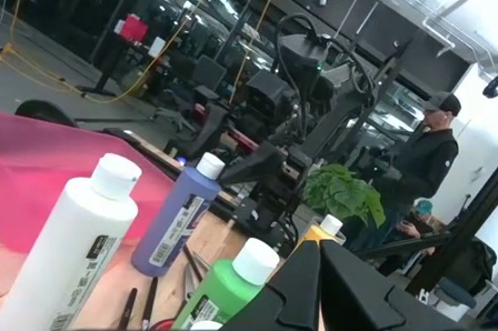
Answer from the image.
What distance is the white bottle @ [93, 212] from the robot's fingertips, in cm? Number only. 18.4
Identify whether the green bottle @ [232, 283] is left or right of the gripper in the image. left
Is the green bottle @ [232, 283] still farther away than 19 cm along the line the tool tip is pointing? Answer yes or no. no
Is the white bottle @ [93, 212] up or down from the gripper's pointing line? down
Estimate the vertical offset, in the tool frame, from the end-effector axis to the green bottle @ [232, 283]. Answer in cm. down by 8.8
